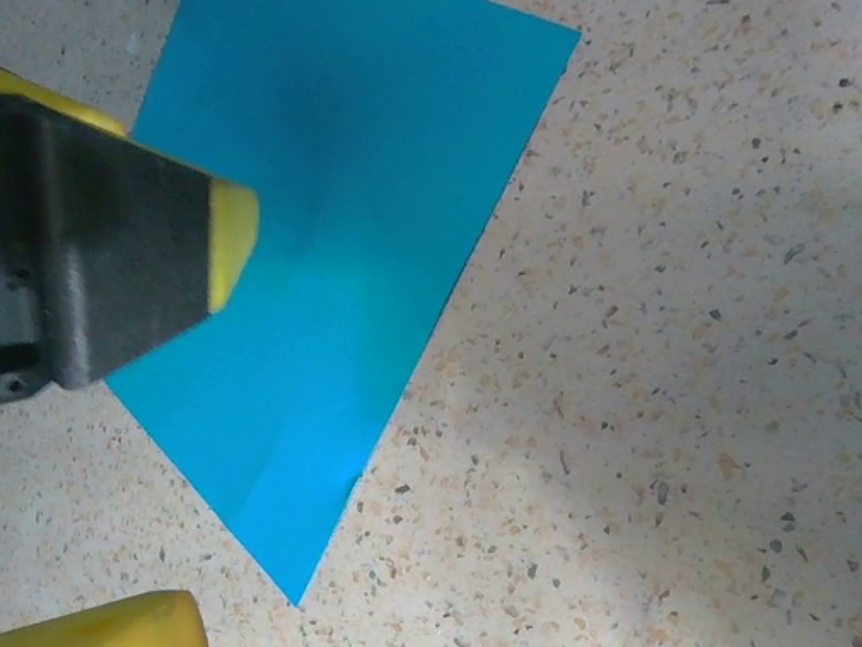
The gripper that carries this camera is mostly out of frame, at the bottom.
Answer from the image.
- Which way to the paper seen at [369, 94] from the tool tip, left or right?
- Looks like left.
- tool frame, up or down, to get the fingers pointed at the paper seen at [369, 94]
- Go up.
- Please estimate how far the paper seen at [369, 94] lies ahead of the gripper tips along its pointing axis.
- Approx. 168 mm.
